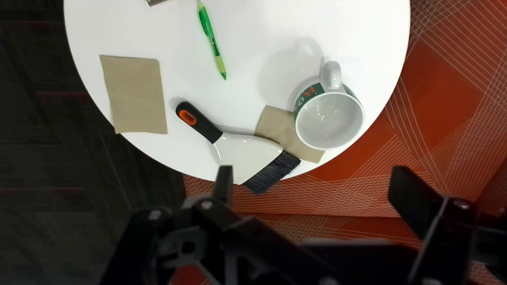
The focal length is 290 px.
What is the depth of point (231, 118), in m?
0.595
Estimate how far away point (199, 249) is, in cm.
11.5
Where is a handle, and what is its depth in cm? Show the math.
Pixel: (189, 114)
Edge pixels: (178, 105), (218, 138)
Size in the image = √((218 − 178)² + (138 − 105)²) = 52 px
Real size ≈ 10.0 cm
Distance = focal length × real size / size in the image = 290 × 10.0 / 52 = 55.8 cm
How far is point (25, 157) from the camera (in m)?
1.620
